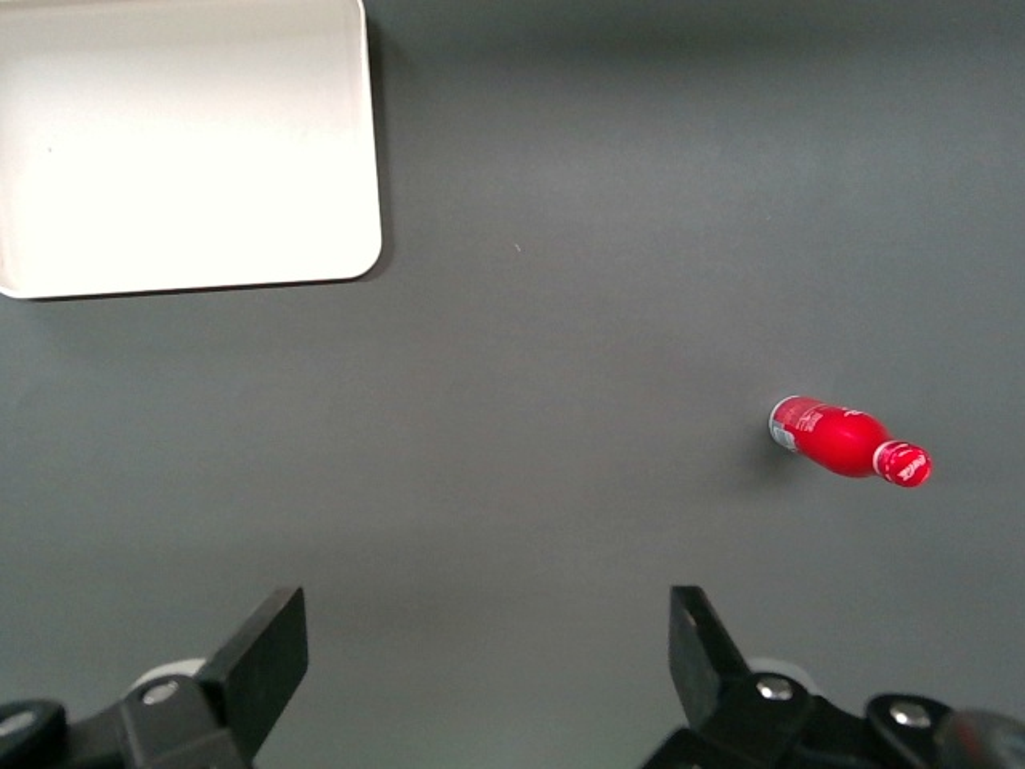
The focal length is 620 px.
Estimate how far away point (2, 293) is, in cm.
57.0
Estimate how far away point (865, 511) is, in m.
0.582
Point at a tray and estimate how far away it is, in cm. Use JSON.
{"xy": [186, 152], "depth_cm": 55.5}
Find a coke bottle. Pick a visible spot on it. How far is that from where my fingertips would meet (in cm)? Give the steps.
Where the fingertips would meet: pixel (481, 597), depth ≈ 15.5 cm
Coke bottle: pixel (843, 441), depth ≈ 44.7 cm
Ahead = object depth − fingertip depth = 44.7 − 15.5 = 29.2 cm
Right of the fingertips ≈ 24.5 cm
Down from the fingertips ≈ -1.3 cm
Total distance = √(ahead² + right² + down²) = √(29.2² + 24.5² + (-1.3)²) = 38.1 cm
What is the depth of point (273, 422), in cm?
57.7
